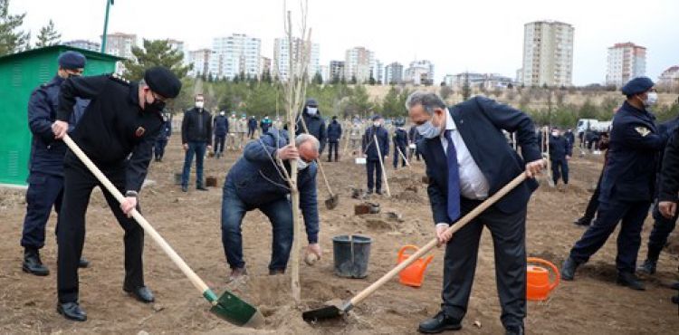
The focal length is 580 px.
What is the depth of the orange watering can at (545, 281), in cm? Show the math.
Edge pixels: (541, 258), (541, 301)
Actual size ≈ 37.1 cm
Size in pixels = 301 − 258 = 43 px
Depth = focal length × actual size / size in pixels = 580 × 37.1 / 43 = 500.4 cm
